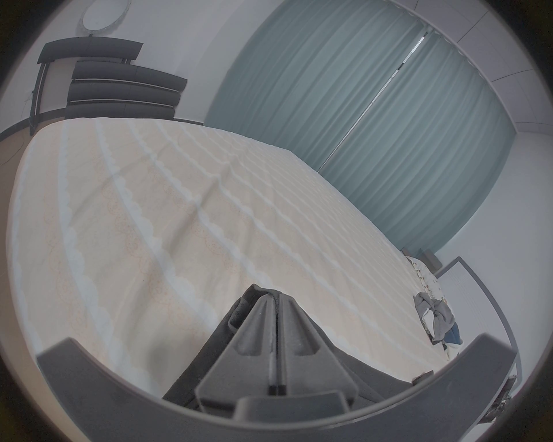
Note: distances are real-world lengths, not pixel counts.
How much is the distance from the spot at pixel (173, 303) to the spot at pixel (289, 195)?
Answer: Straight line: 36.9 centimeters.
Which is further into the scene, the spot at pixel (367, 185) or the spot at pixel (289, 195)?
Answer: I'd go with the spot at pixel (367, 185).
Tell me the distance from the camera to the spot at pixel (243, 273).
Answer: Its depth is about 16.5 centimeters.
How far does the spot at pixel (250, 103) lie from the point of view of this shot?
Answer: Looks like 159.7 centimeters.
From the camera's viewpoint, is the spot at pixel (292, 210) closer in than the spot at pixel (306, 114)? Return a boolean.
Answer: True
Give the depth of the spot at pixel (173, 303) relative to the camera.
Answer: Its depth is about 10.1 centimeters.
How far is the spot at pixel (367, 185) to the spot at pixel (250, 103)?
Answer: I'd say 172.9 centimeters.
